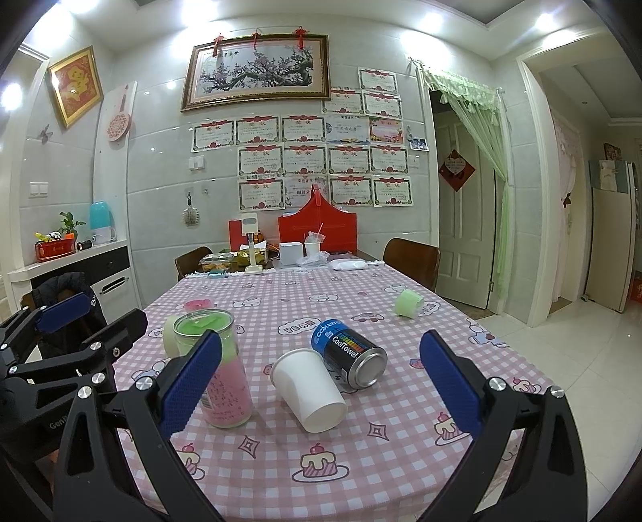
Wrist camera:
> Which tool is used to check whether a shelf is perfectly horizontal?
A spirit level
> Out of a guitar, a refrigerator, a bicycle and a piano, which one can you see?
Refrigerator
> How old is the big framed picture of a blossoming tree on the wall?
I can't tell its age
> the small green cup at (408, 304) further from lens than the white paper cup at (309, 392)
Yes.
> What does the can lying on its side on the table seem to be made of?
Metal
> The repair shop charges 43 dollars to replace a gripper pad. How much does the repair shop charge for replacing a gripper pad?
43 dollars
